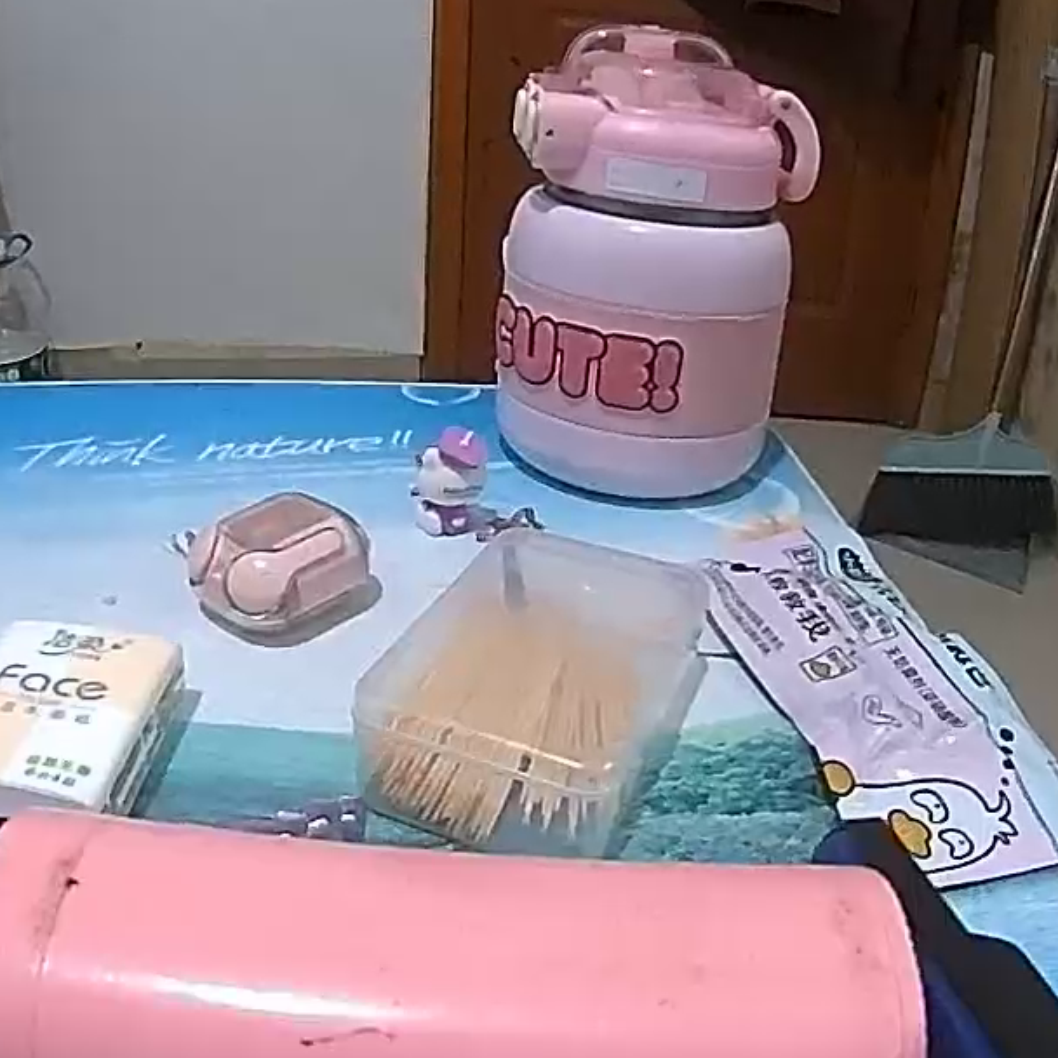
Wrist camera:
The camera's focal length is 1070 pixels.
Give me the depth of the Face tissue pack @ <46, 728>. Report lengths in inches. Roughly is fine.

9 inches

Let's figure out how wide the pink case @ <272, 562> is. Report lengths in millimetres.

50 millimetres

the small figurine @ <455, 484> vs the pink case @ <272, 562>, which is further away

the small figurine

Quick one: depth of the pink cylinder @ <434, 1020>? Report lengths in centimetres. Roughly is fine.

8 centimetres

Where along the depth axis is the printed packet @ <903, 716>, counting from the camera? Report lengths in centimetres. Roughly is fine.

25 centimetres

